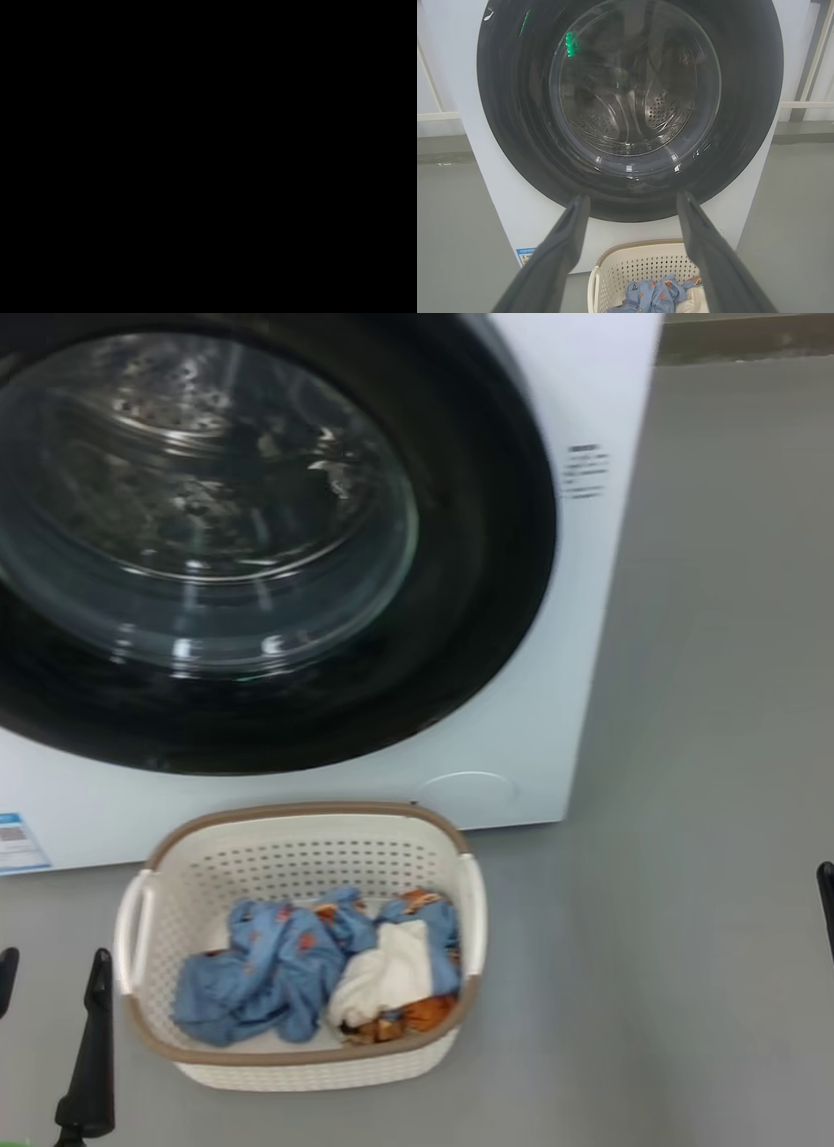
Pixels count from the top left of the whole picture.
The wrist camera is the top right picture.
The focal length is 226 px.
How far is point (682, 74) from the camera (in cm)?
41.1
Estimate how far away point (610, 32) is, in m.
0.353
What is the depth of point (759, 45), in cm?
33.9
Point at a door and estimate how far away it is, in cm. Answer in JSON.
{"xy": [630, 199], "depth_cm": 46.2}
